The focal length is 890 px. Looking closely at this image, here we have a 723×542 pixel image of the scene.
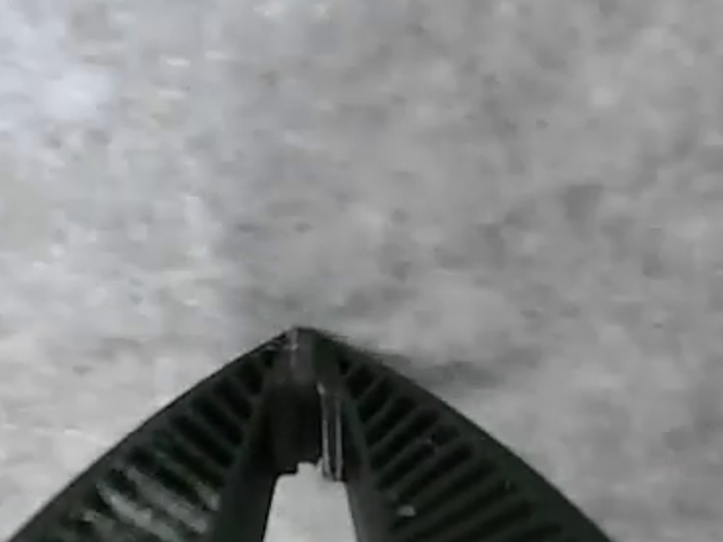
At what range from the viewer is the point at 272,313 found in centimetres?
14.2

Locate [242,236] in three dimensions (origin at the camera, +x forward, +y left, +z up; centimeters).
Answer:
(13.7, 1.8, 0.5)

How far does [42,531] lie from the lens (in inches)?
3.56

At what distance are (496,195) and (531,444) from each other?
1.74 inches

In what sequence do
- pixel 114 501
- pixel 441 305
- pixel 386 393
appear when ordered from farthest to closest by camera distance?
pixel 441 305 → pixel 386 393 → pixel 114 501

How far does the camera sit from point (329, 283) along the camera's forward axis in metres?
0.14

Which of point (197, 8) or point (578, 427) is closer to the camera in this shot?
point (197, 8)

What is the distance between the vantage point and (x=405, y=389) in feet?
0.38

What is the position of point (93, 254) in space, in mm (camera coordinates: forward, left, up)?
(139, 42, 3)

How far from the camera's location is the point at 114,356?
147 millimetres

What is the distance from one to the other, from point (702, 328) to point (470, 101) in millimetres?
51

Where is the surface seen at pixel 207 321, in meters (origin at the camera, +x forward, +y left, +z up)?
(0.144, 0.025, -0.008)

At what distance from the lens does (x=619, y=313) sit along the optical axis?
137 mm

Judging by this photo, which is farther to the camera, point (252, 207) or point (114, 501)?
point (252, 207)

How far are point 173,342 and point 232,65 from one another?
4.7 centimetres

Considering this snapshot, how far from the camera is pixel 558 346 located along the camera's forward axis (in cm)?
14.1

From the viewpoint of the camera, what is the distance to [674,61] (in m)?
0.12

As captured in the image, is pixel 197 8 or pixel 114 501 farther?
pixel 197 8

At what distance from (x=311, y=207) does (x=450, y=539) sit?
58mm

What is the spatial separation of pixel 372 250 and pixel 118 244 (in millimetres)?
39

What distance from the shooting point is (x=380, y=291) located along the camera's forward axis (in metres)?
0.14

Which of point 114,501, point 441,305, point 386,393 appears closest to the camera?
point 114,501

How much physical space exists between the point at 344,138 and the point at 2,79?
0.165 feet
